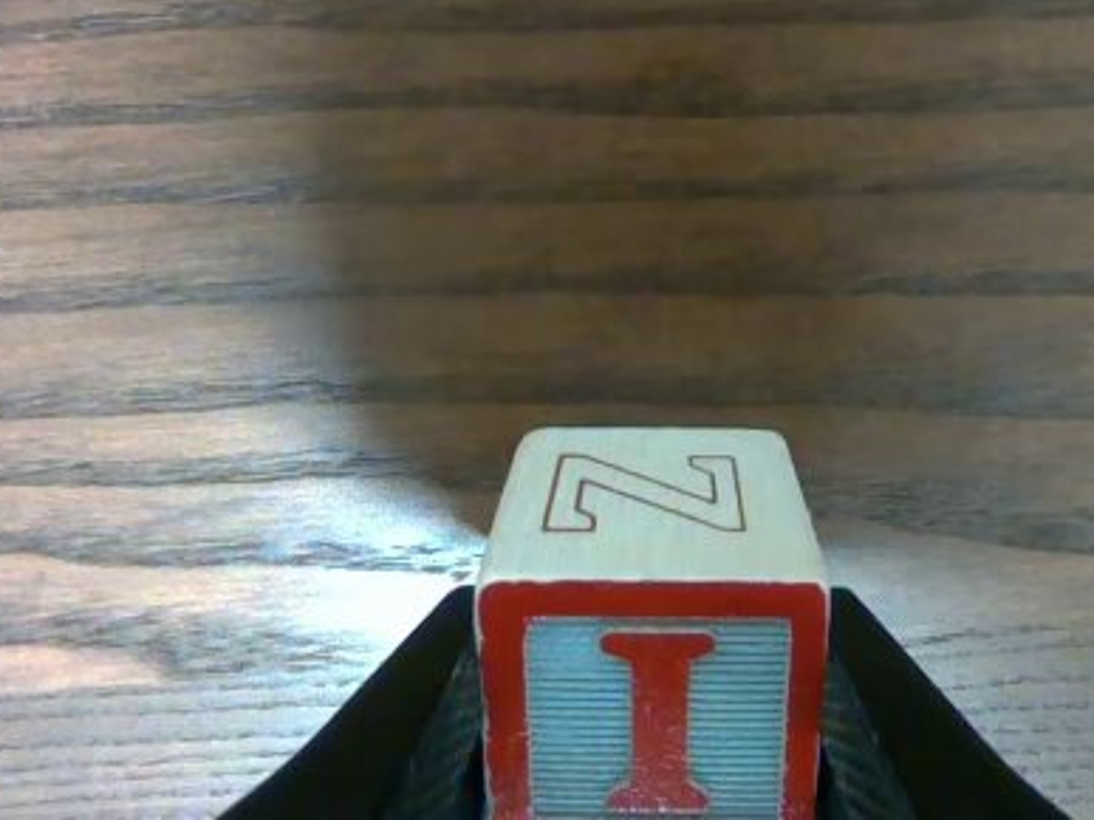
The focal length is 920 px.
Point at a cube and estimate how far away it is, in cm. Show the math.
Pixel: (651, 617)
Endpoints: (476, 623), (826, 623)
Size in pixels = 826 - 476 = 350 px
True size ≈ 2.9 cm
Depth = focal length · true size / size in pixels = 920 · 2.9 / 350 = 7.6 cm
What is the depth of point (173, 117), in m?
0.097
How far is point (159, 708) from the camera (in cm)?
11.8
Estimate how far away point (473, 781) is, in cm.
8.3
